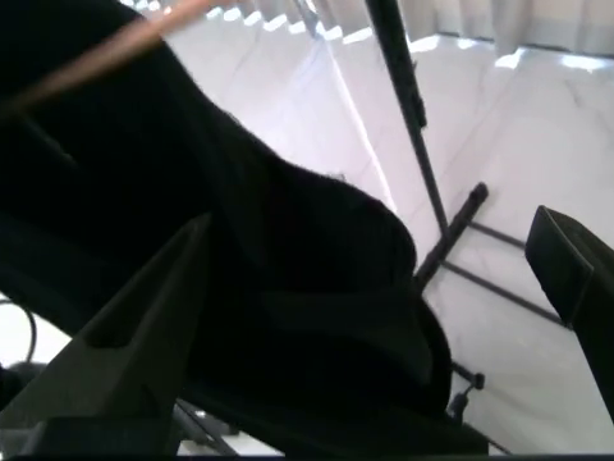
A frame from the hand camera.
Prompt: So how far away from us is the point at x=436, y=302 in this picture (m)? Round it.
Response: 1.1 m

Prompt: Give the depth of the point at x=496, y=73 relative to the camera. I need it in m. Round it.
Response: 1.4 m

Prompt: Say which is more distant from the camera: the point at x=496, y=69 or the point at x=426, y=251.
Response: the point at x=496, y=69

